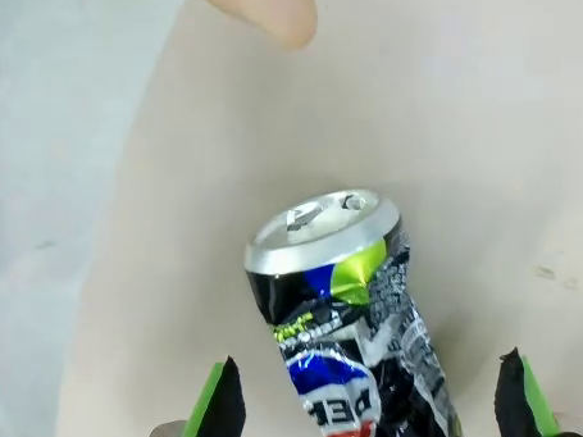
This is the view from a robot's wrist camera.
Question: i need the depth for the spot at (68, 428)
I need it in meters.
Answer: It's 0.222 m away.

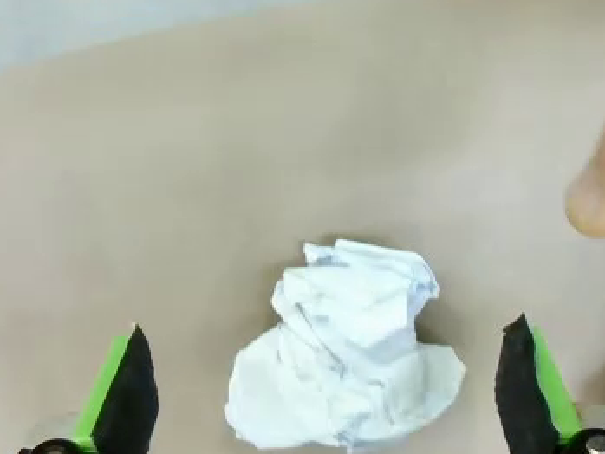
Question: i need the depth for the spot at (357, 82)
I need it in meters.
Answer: It's 0.174 m away.

